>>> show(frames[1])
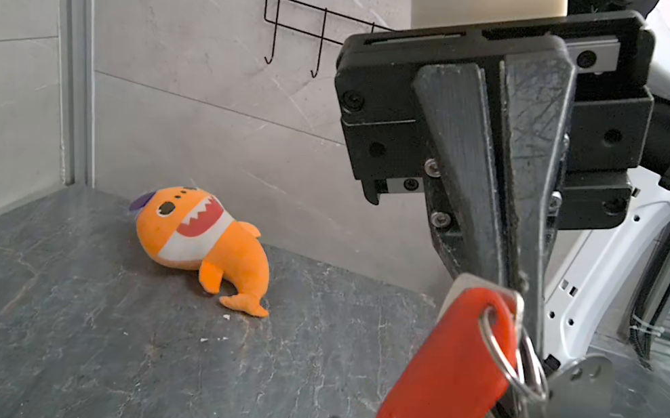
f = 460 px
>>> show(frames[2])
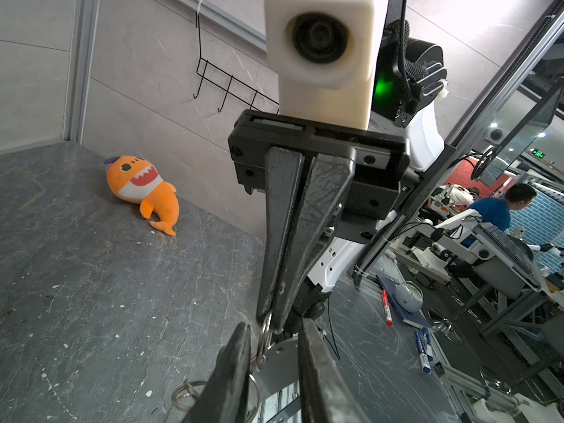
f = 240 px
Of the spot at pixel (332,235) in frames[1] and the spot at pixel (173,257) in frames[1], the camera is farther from the spot at pixel (332,235) in frames[1].
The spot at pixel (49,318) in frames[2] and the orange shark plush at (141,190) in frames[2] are 301 mm apart.
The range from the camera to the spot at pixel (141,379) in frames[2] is 350 mm.
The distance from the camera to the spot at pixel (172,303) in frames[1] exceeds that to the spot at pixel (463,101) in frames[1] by 526 mm.
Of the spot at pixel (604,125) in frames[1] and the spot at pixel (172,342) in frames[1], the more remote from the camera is the spot at pixel (172,342) in frames[1].
